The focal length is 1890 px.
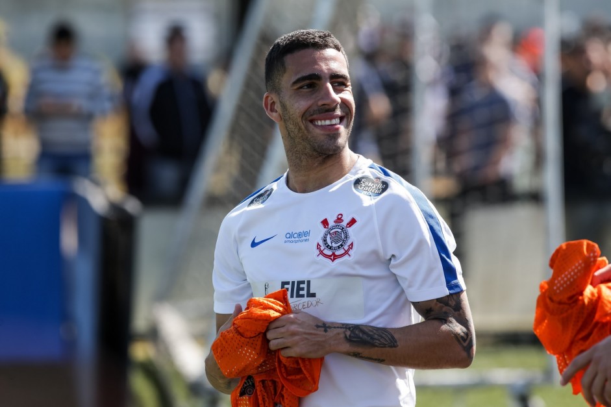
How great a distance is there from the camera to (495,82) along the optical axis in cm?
2034

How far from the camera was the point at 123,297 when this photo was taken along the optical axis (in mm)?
13906

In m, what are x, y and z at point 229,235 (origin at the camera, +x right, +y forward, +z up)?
(-0.25, 6.23, -0.10)

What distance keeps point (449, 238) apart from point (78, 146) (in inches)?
558

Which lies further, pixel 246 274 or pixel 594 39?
pixel 594 39

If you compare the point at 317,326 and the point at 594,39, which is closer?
the point at 317,326

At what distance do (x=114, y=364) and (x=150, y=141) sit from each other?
8.08 m

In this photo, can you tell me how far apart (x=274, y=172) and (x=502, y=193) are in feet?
30.9

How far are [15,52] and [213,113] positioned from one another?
7.96 meters

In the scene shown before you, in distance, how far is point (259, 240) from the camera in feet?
19.7

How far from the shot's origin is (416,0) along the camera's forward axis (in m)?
16.4

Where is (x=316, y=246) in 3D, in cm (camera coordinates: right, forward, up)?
(3, 574, -13)

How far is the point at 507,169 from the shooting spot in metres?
20.0

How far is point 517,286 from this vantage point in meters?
19.1

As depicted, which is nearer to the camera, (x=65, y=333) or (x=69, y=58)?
(x=65, y=333)

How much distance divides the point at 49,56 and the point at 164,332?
4.97 metres

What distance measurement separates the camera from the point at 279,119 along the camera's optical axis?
6332 mm

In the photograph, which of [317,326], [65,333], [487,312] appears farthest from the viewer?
[487,312]

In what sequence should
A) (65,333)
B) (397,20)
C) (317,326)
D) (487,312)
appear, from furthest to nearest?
(397,20) > (487,312) > (65,333) > (317,326)

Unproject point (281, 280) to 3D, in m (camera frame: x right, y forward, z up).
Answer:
(-0.07, 5.83, -0.24)

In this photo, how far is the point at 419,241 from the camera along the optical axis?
5.54 meters

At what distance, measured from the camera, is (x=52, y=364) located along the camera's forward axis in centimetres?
1402

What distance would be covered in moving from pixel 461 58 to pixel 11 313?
867cm
